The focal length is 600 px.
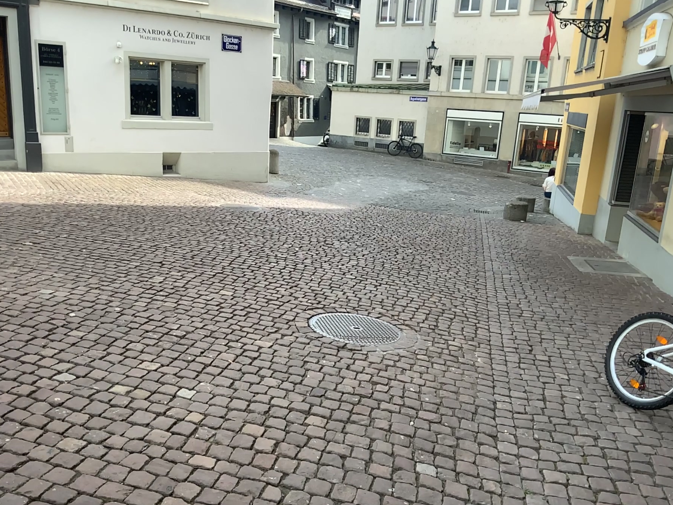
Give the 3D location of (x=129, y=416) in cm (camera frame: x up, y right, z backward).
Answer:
(-78, -98, -281)

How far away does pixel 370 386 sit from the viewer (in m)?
3.53

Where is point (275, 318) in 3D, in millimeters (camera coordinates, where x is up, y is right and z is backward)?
(-493, -457, -4465)

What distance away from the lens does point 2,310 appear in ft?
12.8

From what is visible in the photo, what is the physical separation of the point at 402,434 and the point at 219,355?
127cm

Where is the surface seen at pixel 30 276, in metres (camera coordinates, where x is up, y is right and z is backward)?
(-0.19, -2.43, -4.72)

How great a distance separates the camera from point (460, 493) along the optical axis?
259cm

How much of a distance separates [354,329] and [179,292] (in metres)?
1.44

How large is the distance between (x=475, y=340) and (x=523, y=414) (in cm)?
120

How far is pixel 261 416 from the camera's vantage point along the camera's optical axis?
9.76 feet

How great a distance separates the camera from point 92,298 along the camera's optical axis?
14.3ft

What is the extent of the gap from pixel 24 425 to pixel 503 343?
3346 millimetres

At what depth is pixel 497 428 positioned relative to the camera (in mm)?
3243

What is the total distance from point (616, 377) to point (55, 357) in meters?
3.36

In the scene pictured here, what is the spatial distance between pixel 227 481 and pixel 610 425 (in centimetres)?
219

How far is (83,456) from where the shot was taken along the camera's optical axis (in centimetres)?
246

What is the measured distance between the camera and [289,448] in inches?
107

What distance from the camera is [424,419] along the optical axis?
3.21m
